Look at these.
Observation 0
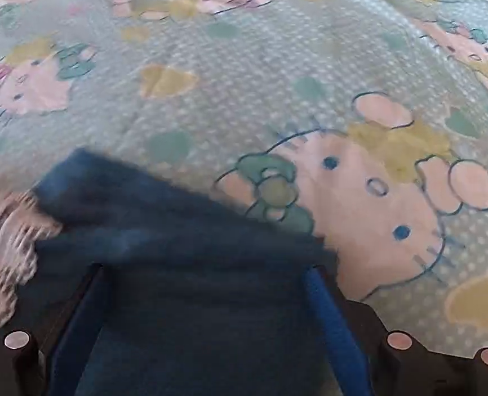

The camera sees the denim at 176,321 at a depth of 10.2 centimeters.
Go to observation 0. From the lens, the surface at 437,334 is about 10.8 centimeters away.
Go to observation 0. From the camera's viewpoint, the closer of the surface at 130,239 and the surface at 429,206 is the surface at 130,239.
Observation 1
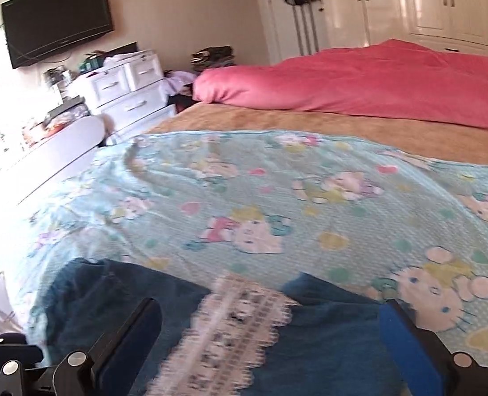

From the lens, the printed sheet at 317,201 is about 35.7 centimeters away.
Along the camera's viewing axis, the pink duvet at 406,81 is 55.8 centimeters out.
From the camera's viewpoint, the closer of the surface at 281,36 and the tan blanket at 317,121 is the tan blanket at 317,121.
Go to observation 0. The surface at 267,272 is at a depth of 11.3 centimeters.
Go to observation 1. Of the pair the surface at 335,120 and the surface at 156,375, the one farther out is the surface at 335,120.
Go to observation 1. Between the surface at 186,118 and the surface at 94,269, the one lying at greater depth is the surface at 186,118.
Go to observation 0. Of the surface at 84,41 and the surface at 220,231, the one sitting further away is the surface at 84,41.
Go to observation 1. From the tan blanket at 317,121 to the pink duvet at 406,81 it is 26.6 centimeters.
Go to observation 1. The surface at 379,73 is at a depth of 60.8 centimeters.
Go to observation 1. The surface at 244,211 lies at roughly 37.5 centimeters from the camera.
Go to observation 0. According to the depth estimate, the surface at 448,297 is 11.6 centimeters from the camera.
